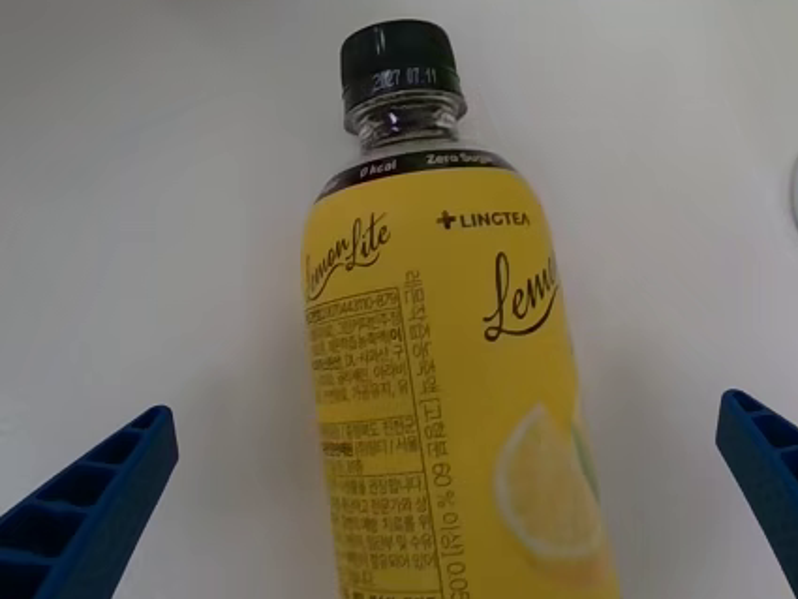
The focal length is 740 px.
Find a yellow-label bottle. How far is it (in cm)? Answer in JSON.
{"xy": [479, 594], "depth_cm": 14.2}
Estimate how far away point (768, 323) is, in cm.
24.2
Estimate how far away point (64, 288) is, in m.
0.20
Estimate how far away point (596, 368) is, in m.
0.23
